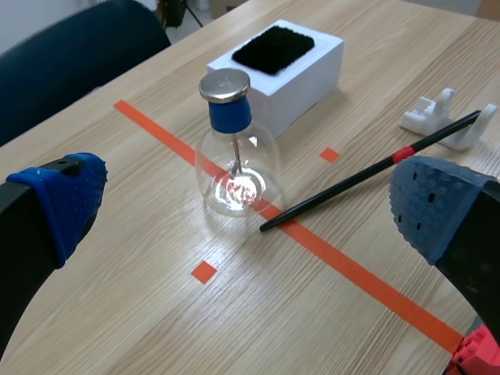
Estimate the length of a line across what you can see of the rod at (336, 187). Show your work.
True size: about 29.4 cm
Endpoints: (259, 229), (479, 113)
Apparent size = sqrt((479 - 259)^2 + (229 - 113)^2) = 249 px
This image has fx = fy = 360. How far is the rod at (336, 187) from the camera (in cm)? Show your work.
Depth = focal length * true size / apparent size = 360 * 29.4 / 249 = 42.5 cm
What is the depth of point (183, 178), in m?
0.461
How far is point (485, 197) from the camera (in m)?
0.078
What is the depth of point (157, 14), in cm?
225.7
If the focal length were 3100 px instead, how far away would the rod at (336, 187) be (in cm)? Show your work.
Depth = focal length * true size / apparent size = 3100 * 29.4 / 249 = 366.0 cm
